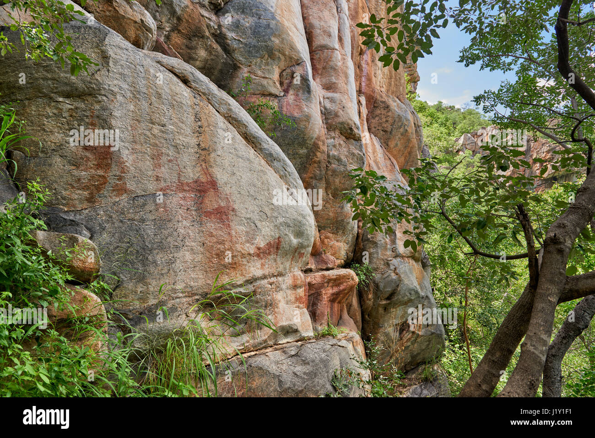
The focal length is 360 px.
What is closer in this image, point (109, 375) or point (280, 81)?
point (109, 375)

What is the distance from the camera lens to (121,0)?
5527 mm

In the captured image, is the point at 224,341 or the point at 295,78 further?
the point at 295,78

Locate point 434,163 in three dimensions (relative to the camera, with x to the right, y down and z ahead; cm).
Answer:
(170, -69, 442)

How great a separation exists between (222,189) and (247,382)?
2630 millimetres

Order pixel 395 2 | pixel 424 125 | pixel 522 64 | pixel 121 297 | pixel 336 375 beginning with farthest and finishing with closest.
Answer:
1. pixel 424 125
2. pixel 522 64
3. pixel 336 375
4. pixel 121 297
5. pixel 395 2

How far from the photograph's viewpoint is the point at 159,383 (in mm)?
3678

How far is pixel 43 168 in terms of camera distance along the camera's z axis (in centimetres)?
411

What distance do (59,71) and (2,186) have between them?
1596 millimetres

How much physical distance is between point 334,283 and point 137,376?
5.54 meters

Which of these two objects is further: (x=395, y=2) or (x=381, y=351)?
(x=381, y=351)

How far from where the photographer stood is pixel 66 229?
404cm

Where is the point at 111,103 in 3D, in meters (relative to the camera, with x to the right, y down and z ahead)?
(-2.33, -1.45, 4.47)

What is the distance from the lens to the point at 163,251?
446 centimetres

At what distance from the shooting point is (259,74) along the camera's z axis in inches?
331

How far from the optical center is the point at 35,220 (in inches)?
124

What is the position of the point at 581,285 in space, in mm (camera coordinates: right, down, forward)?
(2442, 575, 3066)

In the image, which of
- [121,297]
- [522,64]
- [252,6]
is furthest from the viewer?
[522,64]

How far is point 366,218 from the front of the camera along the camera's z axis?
13.9 feet

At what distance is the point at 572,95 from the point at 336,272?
595 cm

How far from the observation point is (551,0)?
471cm

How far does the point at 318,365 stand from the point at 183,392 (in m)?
2.91
